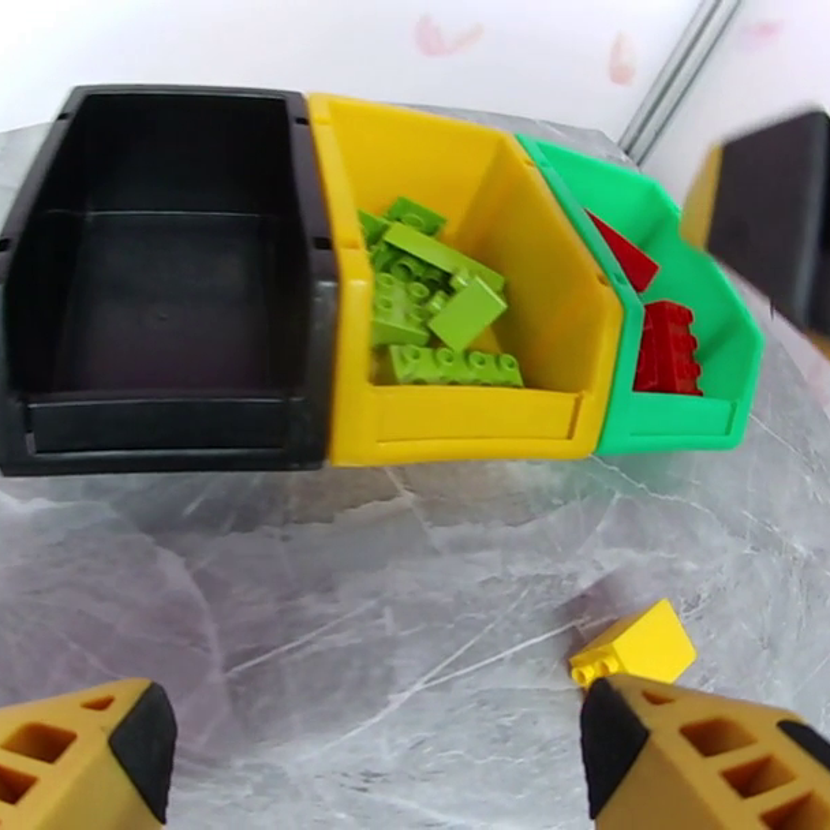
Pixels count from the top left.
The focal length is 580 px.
Operator: So in this shot, is the yellow container at [380, 153] right or left of the yellow lego at [645, 643]?
Robot: left
Operator: To line the gripper up with the black container at [160, 309] along the image's horizontal axis, should it move left or right?
Robot: left
Operator: From the yellow lego at [645, 643], is the black container at [160, 309] down or up in the frame?
Robot: up
Operator: Toward the yellow container at [380, 153]: must the red lego at [668, 367] shift left or right in the frame?
Robot: left
Operator: Answer up or down. In the frame, which way is the black container at [160, 309] from the yellow container at [380, 153]?
Robot: down
Operator: The yellow lego at [645, 643] is staying where it is; to get the red lego at [668, 367] there, must it go farther from the camera or closer to it?
Robot: closer
Operator: If you start at the yellow lego at [645, 643] and move toward the red lego at [668, 367] in the picture, do you go down or up?
Robot: up
